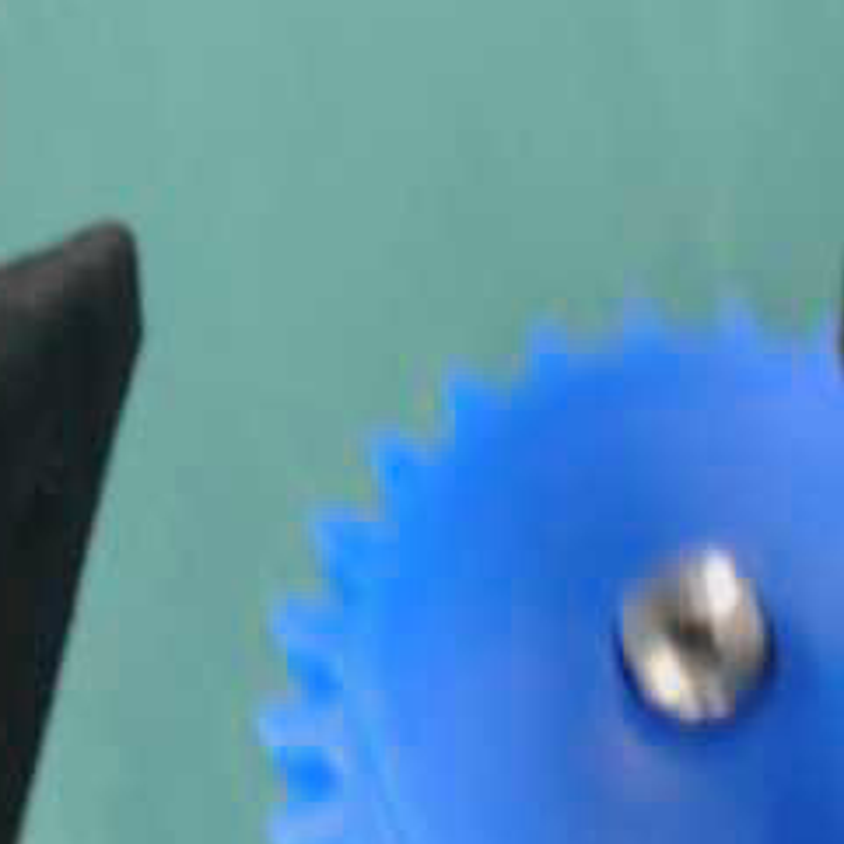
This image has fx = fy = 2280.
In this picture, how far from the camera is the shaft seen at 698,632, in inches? 7.4 inches.
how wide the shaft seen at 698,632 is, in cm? 1.3 centimetres.
